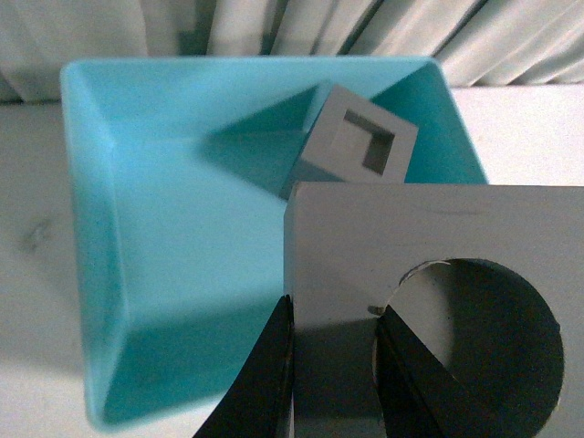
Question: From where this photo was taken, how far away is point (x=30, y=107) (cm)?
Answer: 32.6 cm

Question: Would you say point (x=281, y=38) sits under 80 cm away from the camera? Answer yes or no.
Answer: Yes

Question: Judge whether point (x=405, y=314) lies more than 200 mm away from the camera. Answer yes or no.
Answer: No

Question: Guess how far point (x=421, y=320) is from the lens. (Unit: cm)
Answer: 10.7 cm

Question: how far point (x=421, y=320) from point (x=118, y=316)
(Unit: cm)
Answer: 23.6 cm

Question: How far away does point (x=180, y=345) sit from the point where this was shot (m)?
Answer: 0.286 m

